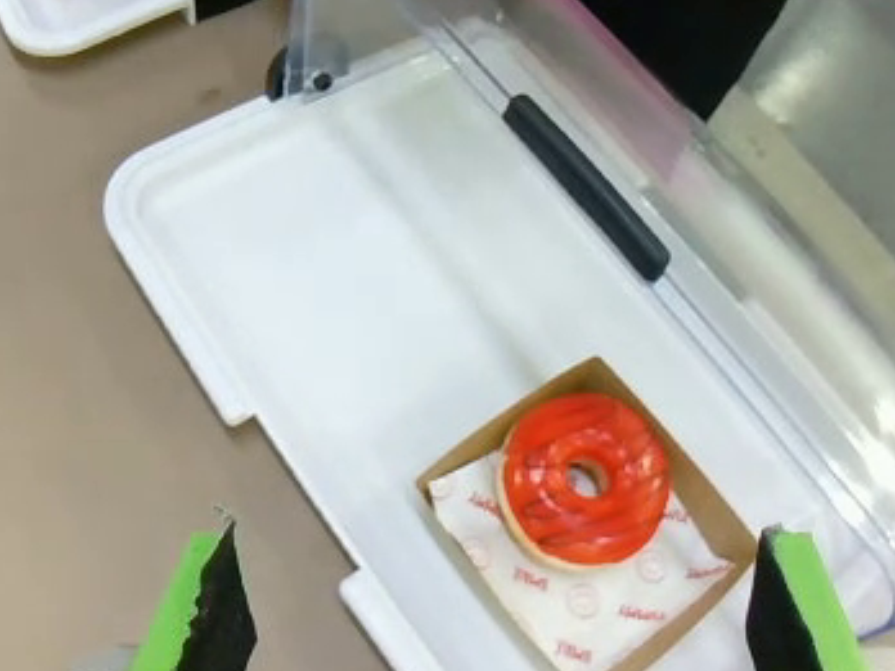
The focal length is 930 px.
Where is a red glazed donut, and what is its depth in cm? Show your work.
Location: (595, 435)
Opposite edges: (585, 394), (585, 566)
Size in the image = 566 - 394 = 172 px
Actual size ≈ 9.1 cm
Distance = focal length * actual size / size in the image = 930 * 9.1 / 172 = 49.2 cm
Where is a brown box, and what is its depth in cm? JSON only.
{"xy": [721, 530], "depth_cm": 48.4}
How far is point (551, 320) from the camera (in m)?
0.550
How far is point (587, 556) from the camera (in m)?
0.456
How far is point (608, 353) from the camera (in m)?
0.546
